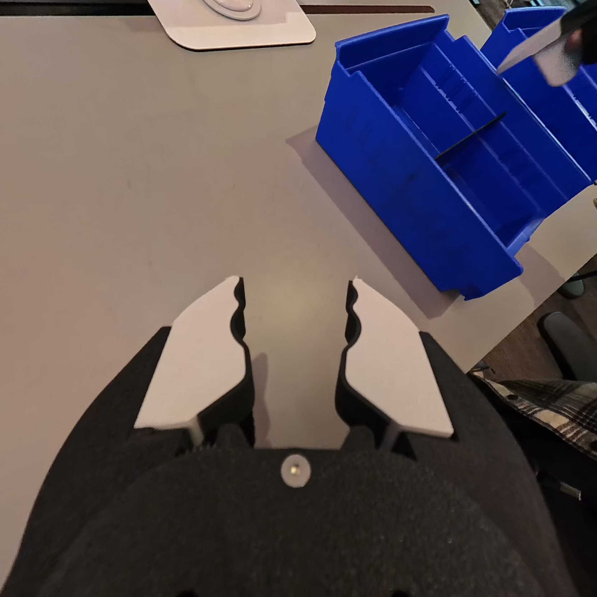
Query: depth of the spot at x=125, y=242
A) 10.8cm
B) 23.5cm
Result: B)
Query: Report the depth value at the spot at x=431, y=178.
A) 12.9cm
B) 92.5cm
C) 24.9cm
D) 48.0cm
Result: C)
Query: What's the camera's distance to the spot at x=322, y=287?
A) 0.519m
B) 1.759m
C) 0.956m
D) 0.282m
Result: D)
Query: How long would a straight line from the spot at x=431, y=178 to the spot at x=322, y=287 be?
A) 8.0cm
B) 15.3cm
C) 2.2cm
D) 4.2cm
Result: B)
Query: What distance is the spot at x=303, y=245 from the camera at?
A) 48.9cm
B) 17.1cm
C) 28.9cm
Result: C)
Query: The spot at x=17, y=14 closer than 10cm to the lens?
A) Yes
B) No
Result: B)
